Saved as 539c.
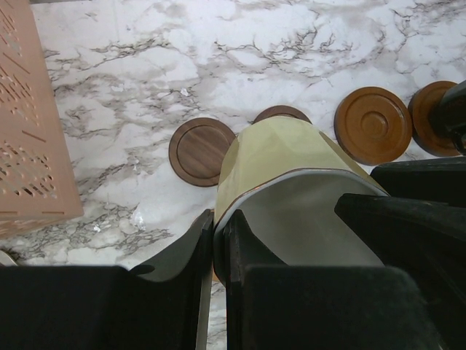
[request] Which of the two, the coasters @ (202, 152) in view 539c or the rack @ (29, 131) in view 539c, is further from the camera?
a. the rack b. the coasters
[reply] b
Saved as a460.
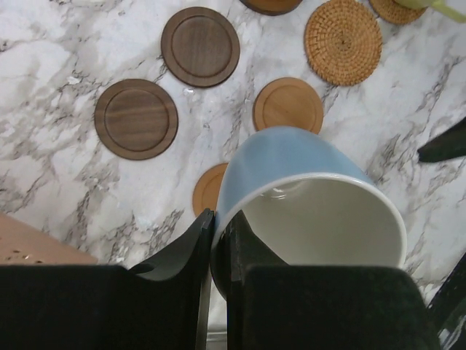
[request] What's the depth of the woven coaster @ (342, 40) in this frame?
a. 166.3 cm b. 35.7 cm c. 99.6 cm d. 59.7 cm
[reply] b
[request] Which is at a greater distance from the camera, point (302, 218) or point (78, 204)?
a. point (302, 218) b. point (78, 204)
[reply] b
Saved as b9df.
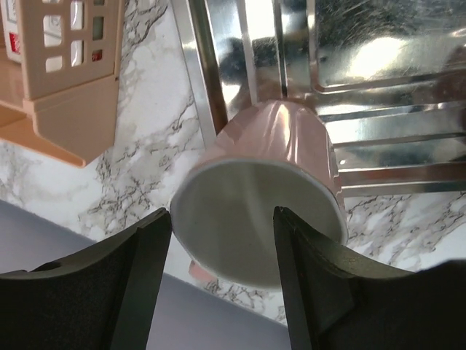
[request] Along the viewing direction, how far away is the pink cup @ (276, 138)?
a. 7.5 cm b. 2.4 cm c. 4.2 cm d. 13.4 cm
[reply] d
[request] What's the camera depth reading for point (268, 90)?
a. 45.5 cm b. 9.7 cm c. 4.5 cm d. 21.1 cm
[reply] d
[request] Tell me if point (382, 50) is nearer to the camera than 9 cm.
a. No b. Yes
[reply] a
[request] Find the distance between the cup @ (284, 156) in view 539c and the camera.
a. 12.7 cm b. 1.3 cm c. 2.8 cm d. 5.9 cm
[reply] a
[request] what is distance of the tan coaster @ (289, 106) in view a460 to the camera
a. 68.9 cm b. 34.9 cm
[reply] b
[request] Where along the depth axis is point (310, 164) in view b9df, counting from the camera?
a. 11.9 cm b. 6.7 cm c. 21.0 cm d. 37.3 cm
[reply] a
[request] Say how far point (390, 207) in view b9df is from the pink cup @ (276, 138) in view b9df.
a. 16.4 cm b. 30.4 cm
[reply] a
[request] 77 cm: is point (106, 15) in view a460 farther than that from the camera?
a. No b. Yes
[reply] a
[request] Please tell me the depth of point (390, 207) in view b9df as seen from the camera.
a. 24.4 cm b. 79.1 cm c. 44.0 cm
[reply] a
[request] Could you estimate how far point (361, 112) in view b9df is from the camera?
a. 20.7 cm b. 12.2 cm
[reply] a
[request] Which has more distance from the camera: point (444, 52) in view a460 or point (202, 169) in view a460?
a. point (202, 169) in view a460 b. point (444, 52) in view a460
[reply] b
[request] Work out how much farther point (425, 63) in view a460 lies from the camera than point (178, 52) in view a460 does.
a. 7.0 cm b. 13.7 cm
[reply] a
